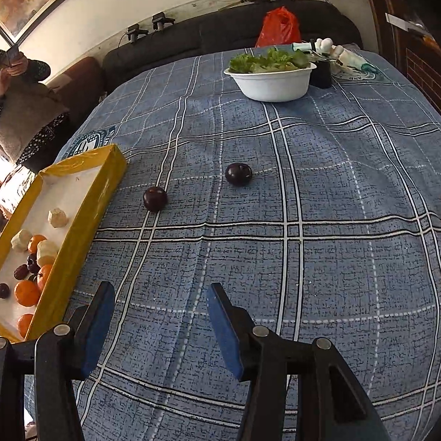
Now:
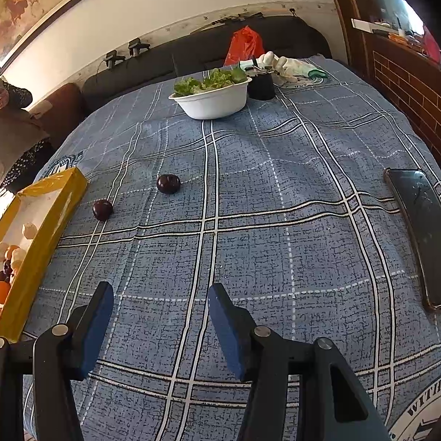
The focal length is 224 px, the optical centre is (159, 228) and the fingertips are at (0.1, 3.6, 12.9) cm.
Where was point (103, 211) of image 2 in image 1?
[158, 200]
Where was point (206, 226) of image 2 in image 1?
[290, 232]
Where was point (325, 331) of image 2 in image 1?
[399, 355]
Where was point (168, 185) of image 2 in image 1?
[240, 176]
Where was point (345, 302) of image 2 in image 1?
[416, 326]
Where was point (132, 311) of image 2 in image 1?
[208, 332]
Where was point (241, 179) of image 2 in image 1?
[319, 179]
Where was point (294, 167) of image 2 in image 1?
[371, 172]
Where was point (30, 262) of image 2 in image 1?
[65, 259]
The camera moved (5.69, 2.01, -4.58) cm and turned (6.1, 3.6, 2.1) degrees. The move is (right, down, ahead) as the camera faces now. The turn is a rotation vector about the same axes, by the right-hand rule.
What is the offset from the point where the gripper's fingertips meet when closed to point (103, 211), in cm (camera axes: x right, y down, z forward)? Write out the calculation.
Same point in image 1: (158, 200)
Lens distortion: small
Corrected for the turn = (158, 200) rotated by (-6.1, -3.6, -2.1) degrees = (143, 224)
Shift in x = 143 − 103 = 40 px
Pixels from centre = 143 − 159 = -16 px
Depth = (focal length × move right − pixels from centre × move ahead) ÷ shift = (224 × 5.69 − (-16) × (-4.58)) ÷ 40 = (1274.56 − 73.28) ÷ 40 = 1201.28 ÷ 40 = 30.0 cm
Right of the camera ≈ -7.7 cm
Down from the camera ≈ -2.4 cm
Offset = (right, down, depth) − fingertips = (-7.7, -2.4, 30.0) − (0.1, 3.6, 12.9) = (-7.8, -6.0, 17.1) cm
Between the fingers? no
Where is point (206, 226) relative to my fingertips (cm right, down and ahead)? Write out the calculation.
Same point in image 1: (290, 232)
Lens distortion: too large to triangulate
Depth by eye ≈ 22.6 cm
Right of the camera ≈ 4.9 cm
Down from the camera ≈ -0.2 cm
Offset = (right, down, depth) − fingertips = (4.9, -0.2, 22.6) − (0.1, 3.6, 12.9) = (4.8, -3.8, 9.7) cm
Between the fingers? no
